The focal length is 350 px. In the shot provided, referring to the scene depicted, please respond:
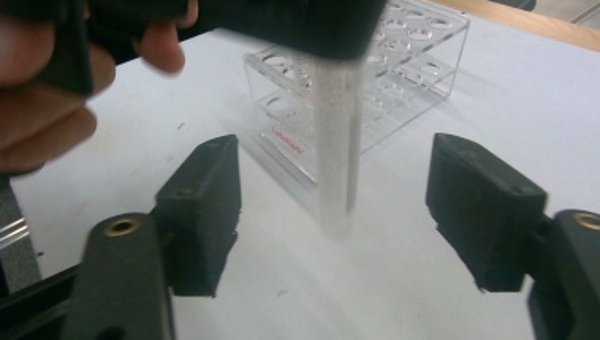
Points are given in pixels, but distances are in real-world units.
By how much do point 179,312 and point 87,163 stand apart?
16.5cm

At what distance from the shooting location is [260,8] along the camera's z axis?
7.3 centimetres

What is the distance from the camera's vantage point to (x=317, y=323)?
0.186 metres

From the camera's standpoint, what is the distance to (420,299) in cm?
18.9

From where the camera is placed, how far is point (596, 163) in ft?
0.790

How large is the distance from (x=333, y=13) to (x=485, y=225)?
5.9 cm

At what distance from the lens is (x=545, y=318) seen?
6.6 cm

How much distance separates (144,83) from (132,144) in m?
0.099

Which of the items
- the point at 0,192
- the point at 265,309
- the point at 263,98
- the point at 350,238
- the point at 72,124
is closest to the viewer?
the point at 72,124

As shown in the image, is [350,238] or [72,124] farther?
[350,238]

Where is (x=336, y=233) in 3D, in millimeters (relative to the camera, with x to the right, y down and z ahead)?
(24, 41, 222)

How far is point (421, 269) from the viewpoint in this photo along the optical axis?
200mm

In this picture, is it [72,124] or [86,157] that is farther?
[86,157]

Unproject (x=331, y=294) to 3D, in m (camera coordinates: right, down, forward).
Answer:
(0.018, 0.071, 0.195)

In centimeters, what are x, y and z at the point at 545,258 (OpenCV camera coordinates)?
(5.0, 1.8, 6.9)

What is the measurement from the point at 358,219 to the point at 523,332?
106mm

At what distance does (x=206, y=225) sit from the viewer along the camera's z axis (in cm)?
7.7

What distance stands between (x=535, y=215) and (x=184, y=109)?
30.8 cm

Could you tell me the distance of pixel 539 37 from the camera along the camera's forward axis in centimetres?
36.5

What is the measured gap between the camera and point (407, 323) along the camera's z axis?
18.1 centimetres

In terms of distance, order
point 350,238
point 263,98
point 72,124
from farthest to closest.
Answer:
point 263,98 → point 350,238 → point 72,124

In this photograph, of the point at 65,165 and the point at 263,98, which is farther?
the point at 65,165

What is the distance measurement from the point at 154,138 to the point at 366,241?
0.203 meters
